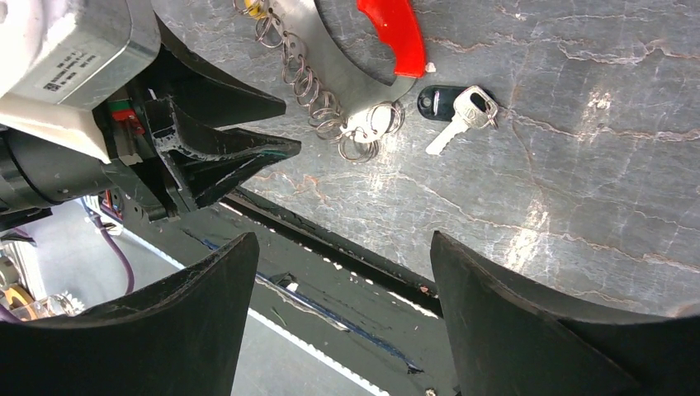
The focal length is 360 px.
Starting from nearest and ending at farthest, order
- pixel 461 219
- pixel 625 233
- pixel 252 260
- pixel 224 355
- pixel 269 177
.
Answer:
1. pixel 224 355
2. pixel 252 260
3. pixel 625 233
4. pixel 461 219
5. pixel 269 177

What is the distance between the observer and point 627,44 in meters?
0.177

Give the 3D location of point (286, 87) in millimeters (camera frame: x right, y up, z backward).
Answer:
(-49, 89, -281)

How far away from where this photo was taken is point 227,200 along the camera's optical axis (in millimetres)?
370

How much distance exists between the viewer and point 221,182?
21.8cm

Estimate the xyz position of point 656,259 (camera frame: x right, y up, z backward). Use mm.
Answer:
(177, -35, -202)

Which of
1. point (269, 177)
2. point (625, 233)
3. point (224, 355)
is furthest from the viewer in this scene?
point (269, 177)

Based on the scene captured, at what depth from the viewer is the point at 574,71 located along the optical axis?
0.626 ft

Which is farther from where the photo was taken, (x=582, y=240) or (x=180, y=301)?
(x=582, y=240)

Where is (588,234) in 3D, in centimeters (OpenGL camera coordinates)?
(14.6, -2.2, -21.5)

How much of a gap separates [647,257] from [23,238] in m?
0.921

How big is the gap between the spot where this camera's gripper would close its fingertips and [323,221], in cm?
16.4

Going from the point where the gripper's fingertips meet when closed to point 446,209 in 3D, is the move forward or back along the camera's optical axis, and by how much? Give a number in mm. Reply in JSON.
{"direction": "forward", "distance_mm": 104}

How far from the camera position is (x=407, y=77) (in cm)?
23.2

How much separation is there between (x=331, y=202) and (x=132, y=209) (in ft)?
0.979

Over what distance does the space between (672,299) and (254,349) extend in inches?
15.57

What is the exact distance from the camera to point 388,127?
9.94 inches

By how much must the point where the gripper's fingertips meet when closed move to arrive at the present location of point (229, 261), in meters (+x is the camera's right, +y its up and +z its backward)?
(-0.036, -0.003, 0.036)

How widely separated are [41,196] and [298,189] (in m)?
0.179

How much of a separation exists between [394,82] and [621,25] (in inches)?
4.83

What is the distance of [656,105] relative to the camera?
0.180 m

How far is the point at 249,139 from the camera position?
0.204 meters

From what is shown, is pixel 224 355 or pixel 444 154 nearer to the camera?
pixel 224 355

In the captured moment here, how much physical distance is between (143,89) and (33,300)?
917mm

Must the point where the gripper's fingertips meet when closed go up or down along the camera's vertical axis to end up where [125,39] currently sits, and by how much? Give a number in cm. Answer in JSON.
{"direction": "up", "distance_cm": 6.7}

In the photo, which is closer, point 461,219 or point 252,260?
point 252,260

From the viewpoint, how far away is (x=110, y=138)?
0.469 feet
